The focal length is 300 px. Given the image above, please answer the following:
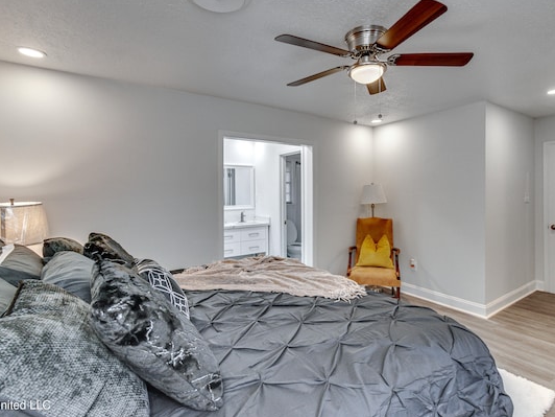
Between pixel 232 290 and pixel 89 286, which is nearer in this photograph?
pixel 89 286

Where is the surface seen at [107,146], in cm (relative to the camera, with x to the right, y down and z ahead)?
(-157, -57, 296)

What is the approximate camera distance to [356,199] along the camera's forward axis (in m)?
4.57

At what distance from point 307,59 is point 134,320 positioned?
2.23m

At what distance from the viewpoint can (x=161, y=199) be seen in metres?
3.21

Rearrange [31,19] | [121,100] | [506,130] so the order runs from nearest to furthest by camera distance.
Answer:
[31,19]
[121,100]
[506,130]

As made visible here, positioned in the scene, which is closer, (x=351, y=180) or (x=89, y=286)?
(x=89, y=286)

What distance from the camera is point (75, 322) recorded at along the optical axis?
97 centimetres

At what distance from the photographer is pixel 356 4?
171 centimetres

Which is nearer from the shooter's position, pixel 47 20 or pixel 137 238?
pixel 47 20

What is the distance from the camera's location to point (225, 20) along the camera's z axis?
1.92 m

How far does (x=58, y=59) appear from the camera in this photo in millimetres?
2519

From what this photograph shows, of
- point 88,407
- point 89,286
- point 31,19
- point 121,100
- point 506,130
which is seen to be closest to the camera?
point 88,407

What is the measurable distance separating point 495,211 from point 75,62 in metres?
4.47

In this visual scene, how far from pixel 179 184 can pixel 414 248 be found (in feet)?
10.5

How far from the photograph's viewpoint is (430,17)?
4.71ft

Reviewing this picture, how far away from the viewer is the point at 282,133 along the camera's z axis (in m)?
3.87

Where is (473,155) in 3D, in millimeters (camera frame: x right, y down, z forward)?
(2297, -623, 3425)

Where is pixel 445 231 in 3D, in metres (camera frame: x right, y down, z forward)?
(2.17, 0.29, 3.77)

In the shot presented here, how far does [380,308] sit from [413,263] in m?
2.79

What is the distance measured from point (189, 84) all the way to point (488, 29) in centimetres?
251

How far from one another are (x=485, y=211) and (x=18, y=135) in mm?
4585

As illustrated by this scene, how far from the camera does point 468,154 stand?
137 inches
